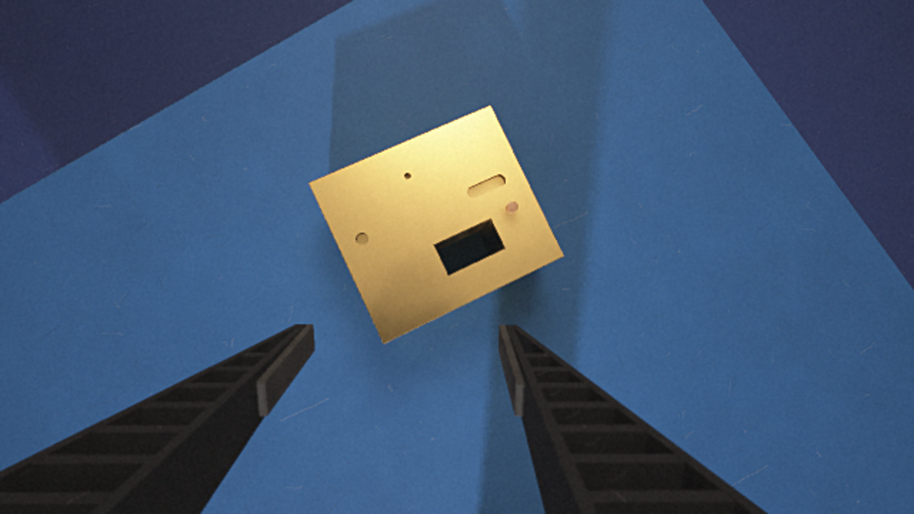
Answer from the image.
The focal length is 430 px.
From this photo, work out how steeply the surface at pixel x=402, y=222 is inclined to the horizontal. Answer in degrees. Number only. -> 0
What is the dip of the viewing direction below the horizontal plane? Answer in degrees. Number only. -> 82
